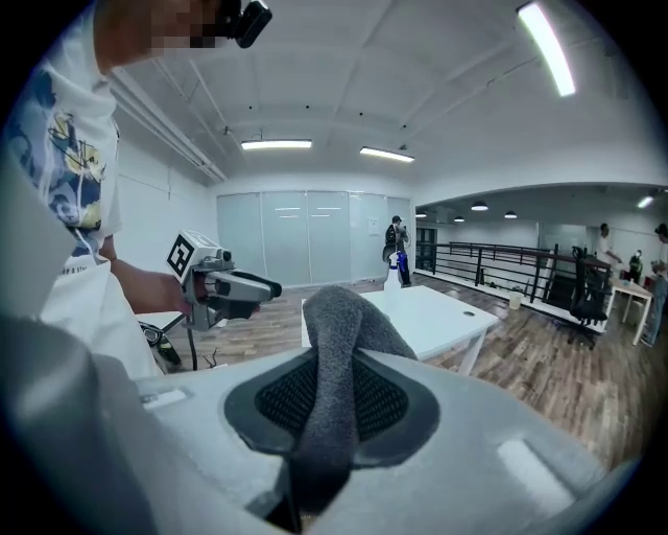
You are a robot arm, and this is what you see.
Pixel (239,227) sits 3.26 meters from the camera.
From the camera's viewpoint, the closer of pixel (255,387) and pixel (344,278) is pixel (255,387).
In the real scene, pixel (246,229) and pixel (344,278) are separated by 2.71 meters, point to point.
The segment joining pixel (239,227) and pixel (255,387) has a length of 4.02 meters.
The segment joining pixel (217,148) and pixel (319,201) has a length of 2.74 meters.
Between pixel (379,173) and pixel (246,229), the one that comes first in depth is pixel (246,229).
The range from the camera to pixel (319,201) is 3.66 meters.
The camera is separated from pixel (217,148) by 2.54 meters.
